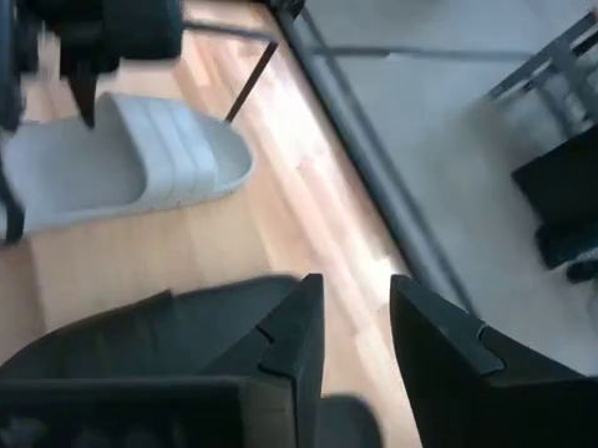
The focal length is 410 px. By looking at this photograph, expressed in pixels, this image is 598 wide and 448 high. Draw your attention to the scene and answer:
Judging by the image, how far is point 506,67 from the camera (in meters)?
3.466

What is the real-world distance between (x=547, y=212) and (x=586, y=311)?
0.732 metres

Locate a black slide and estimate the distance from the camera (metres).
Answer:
(145, 336), 0.303 metres

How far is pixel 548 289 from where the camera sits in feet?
8.250

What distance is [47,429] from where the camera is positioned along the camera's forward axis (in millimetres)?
38

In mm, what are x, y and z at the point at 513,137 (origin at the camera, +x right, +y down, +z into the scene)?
(1695, -683, 3057)

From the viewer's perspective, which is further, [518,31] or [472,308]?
[518,31]

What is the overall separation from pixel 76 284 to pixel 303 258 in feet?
0.810

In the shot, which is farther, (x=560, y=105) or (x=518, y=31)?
(x=518, y=31)

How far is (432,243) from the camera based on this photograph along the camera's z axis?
2.137 meters

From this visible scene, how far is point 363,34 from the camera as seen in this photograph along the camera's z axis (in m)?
2.561

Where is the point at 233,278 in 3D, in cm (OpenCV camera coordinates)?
(-6.6, 5.5, 42.2)

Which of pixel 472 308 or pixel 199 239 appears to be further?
pixel 472 308

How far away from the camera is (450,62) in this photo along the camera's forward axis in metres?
3.049

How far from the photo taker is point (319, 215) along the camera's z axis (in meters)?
0.546

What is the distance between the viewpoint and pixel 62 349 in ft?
0.949

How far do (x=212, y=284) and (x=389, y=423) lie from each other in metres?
0.268

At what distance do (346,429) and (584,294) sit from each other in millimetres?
3096
